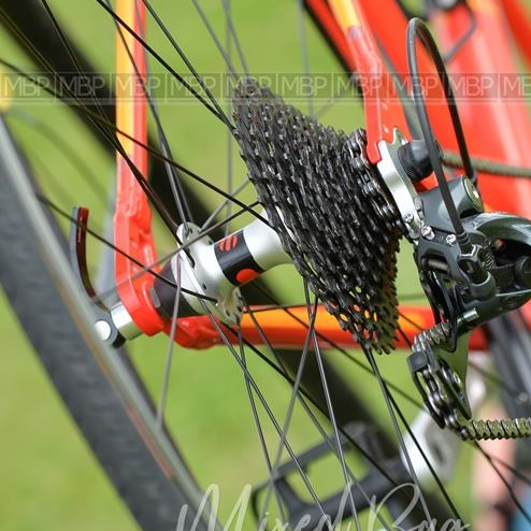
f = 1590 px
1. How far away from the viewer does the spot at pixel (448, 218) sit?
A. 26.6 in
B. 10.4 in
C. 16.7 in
A
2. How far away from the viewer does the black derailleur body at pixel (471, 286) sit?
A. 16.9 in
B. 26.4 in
B
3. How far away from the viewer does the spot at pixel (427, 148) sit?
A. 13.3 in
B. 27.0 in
B
